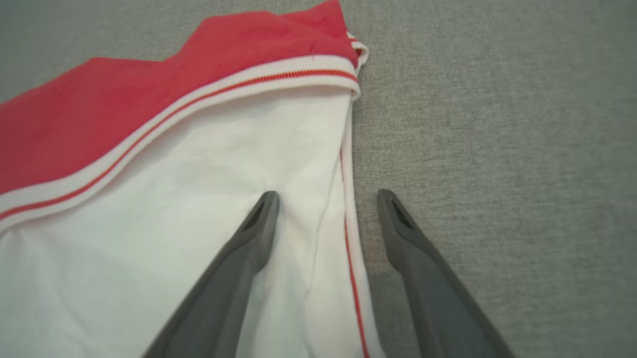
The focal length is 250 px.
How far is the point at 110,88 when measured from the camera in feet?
0.399

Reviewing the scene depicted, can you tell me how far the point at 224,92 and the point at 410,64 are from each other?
0.285 ft

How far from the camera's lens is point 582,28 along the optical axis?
11.3 cm

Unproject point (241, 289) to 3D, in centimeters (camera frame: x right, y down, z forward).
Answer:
(-2.2, 3.2, 7.0)

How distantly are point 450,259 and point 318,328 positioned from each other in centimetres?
5.3

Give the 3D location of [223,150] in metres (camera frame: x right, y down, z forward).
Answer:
(-0.041, -0.012, 0.106)

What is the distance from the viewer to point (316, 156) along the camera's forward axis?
0.326 ft

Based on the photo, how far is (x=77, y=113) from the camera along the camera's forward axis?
0.399 feet

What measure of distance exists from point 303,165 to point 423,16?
10.6 cm

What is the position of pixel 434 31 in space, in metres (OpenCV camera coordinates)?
(0.060, -0.076, 0.123)

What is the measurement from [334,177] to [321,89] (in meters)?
0.037

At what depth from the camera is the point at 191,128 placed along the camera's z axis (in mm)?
107

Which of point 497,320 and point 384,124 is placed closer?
point 497,320

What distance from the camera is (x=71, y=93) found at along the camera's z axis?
0.127m

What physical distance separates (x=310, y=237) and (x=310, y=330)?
32mm

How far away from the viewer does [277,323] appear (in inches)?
3.43

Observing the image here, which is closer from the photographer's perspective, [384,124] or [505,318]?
[505,318]

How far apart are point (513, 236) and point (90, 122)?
0.633ft

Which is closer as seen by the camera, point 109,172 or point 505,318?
point 505,318

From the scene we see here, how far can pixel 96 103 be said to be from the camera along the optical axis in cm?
12.0

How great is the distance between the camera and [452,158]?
3.90 inches
